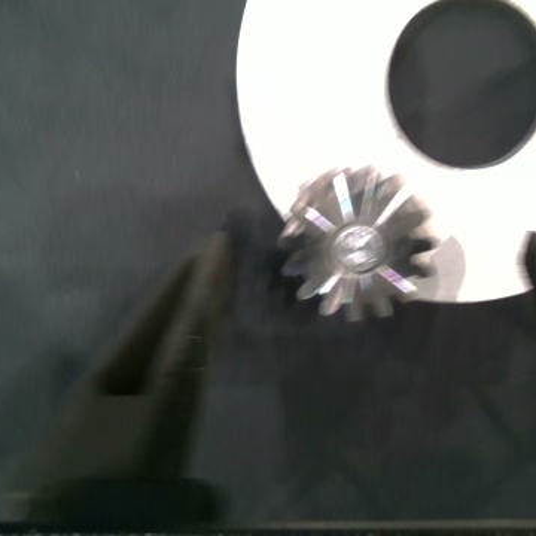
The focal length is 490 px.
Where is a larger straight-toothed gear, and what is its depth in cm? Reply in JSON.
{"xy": [355, 237], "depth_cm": 12.8}
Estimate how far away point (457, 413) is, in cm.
18.3
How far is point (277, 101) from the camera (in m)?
0.147
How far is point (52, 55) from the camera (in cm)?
15.5
